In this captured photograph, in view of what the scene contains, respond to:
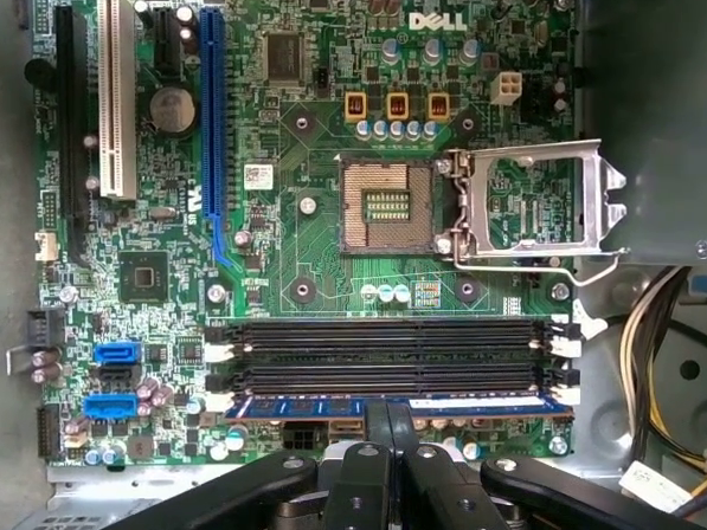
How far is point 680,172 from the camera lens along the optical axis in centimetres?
16.1

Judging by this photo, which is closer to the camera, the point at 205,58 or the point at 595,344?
the point at 205,58

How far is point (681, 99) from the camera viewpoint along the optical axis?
0.527ft

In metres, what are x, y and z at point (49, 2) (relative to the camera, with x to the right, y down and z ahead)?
(-0.136, -0.117, 0.209)

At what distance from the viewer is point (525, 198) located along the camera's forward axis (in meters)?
0.22

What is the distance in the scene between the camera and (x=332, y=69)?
0.698ft

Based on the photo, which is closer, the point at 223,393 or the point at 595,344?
the point at 223,393

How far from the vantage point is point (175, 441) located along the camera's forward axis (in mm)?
214

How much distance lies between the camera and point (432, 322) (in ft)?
0.69

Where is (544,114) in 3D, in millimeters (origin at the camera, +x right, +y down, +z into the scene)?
(87, -69, 215)

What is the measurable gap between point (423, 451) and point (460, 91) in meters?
0.16

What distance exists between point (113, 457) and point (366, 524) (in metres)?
0.18

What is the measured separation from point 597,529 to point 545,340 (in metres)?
0.13

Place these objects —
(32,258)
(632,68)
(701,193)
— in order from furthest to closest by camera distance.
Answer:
1. (32,258)
2. (632,68)
3. (701,193)

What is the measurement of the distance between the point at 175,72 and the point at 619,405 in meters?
0.26

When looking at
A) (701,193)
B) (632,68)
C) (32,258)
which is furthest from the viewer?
(32,258)

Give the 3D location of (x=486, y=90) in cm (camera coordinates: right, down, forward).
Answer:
(6.1, -8.0, 21.4)

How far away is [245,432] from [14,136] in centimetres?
16.5

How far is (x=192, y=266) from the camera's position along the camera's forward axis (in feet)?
0.70

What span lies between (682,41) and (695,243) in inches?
2.74

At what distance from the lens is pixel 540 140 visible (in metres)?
0.21

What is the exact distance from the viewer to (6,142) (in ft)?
0.65

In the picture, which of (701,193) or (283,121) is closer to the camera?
(701,193)
